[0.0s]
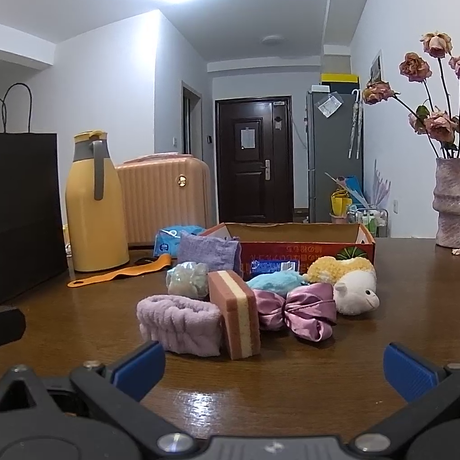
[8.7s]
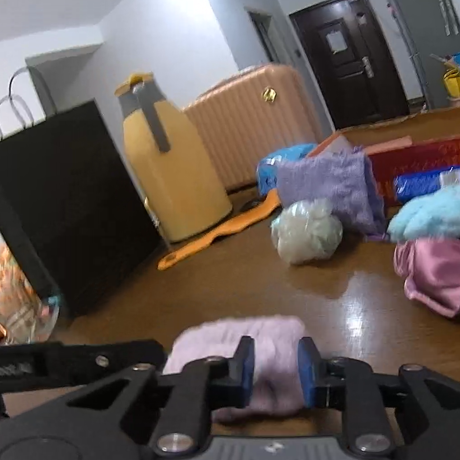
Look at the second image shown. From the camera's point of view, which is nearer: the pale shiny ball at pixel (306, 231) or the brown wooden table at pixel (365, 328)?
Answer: brown wooden table
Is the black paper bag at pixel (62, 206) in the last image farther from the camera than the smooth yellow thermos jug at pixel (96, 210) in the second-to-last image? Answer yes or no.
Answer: no
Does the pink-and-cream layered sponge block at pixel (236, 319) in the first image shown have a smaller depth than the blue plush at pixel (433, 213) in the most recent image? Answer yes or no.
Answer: no
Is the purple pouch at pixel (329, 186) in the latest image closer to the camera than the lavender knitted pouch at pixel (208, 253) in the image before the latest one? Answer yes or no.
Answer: yes
